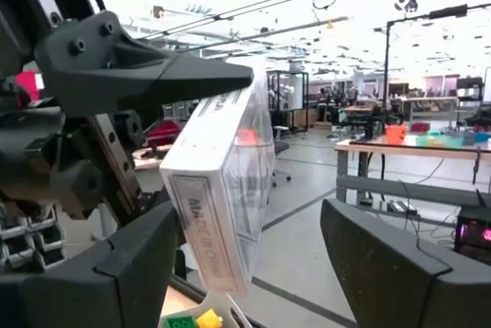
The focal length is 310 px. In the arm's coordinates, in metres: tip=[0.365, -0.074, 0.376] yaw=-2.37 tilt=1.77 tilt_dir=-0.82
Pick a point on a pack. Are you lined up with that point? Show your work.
Pack: at (222, 195)
Going straight down, the gripper lands at: (248, 210)
Gap right in the picture: about -0.008 m
Gap up in the picture: about -0.011 m (measured parallel to the ground, though from here the point appears above the landing spot)
Picture right, in the arm's axes = (cos(yaw), sin(yaw)) = (cos(-2.37), sin(-2.37)) = (-0.717, -0.697)
Picture up, in the arm's axes = (-sin(yaw), cos(yaw)) = (0.697, -0.717)
Move = gap right * picture right + gap up * picture up = -0.008 * (-0.717, -0.697) + (-0.011) * (0.697, -0.717) = (-0.002, 0.013) m
Target = tip + move = (0.365, -0.074) + (-0.002, 0.013) = (0.363, -0.061) m
Length of the move = sqrt((-0.002)^2 + 0.013^2) = 0.013 m
Lined up (within 0.02 m)? 0.013 < 0.02, so yes
